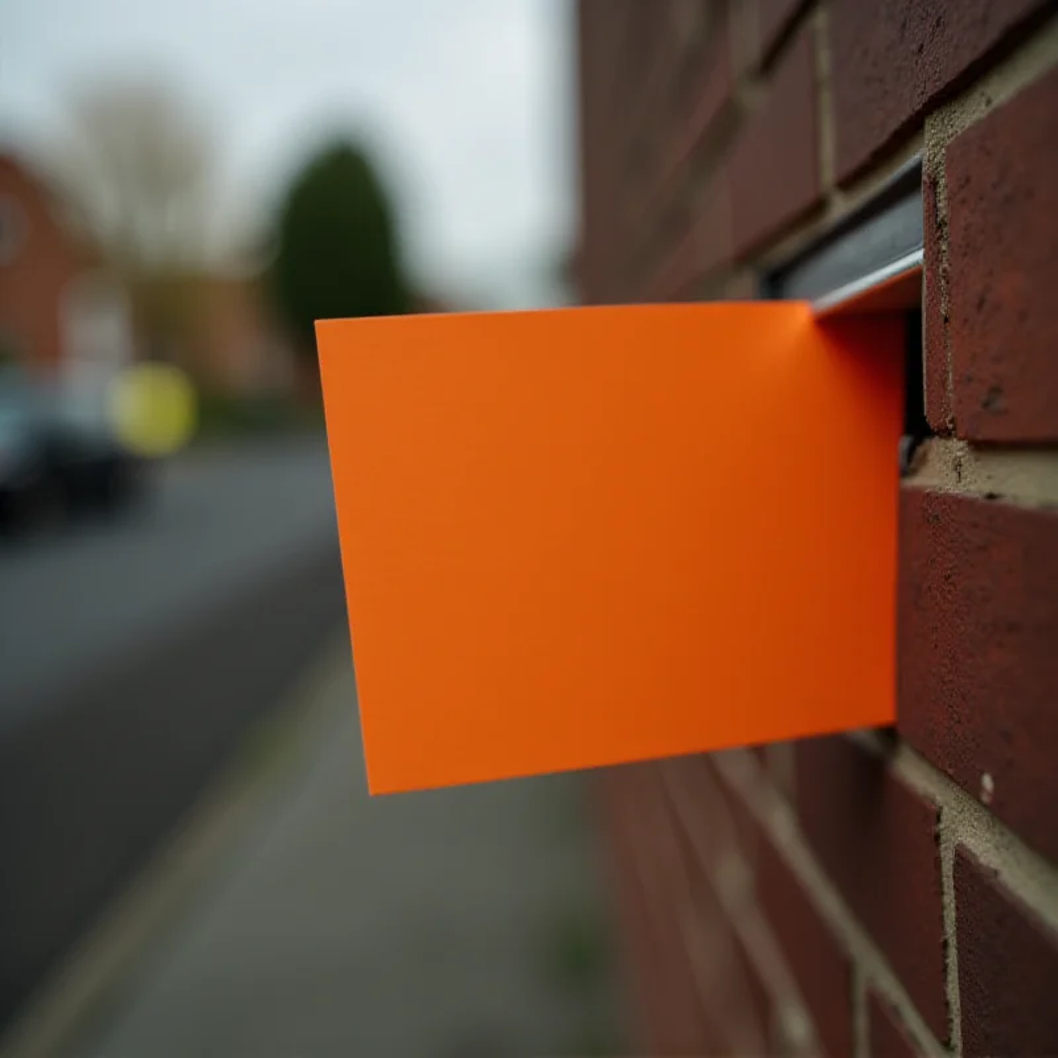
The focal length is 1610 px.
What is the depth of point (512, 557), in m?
0.407
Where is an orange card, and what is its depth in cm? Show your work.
Location: (611, 532)
Endpoints: (345, 560), (893, 504)
Size in the image = √((893 - 345)² + (560 - 504)²) = 551 px
Real size ≈ 14.1 cm
Depth = focal length × real size / size in the image = 1610 × 14.1 / 551 = 41.2 cm
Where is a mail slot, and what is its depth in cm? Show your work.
Location: (873, 281)
Endpoints: (860, 206), (905, 474)
Size in the image = √((905 - 860)² + (474 - 206)²) = 272 px
Real size ≈ 7.2 cm
Depth = focal length × real size / size in the image = 1610 × 7.2 / 272 = 42.6 cm
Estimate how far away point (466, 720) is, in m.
0.406
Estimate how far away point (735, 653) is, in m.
0.421
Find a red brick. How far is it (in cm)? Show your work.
Location: (878, 858)
Endpoints: (825, 739), (944, 1036)
Size in the image = √((944 - 825)² + (1036 - 739)²) = 320 px
Real size ≈ 8.9 cm
Depth = focal length × real size / size in the image = 1610 × 8.9 / 320 = 44.8 cm
